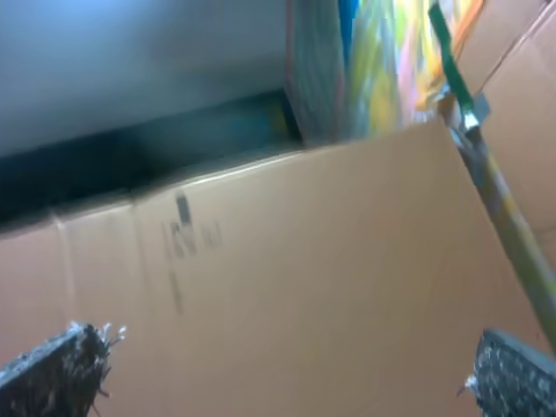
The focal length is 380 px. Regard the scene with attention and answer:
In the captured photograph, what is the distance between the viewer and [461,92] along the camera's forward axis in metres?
0.81

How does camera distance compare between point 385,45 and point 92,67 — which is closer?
point 385,45

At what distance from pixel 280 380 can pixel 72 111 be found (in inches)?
103.03

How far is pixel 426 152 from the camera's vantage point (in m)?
0.78

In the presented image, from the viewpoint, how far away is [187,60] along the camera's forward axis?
8.233ft

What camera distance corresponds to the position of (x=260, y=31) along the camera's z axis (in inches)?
97.02

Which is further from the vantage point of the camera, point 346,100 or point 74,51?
point 74,51

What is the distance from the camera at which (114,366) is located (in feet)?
2.18

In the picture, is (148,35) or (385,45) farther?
(148,35)

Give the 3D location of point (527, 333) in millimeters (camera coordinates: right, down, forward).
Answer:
(450, 224, 652)

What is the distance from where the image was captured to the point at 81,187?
2742 millimetres

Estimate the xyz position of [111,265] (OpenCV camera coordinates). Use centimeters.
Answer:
(-31.2, 10.8, 72.1)

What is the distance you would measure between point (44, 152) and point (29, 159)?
0.373 ft

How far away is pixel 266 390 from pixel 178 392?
0.492 feet

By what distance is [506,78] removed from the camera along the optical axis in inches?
26.56

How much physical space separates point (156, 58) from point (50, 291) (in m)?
2.09

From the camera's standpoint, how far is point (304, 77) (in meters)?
2.30
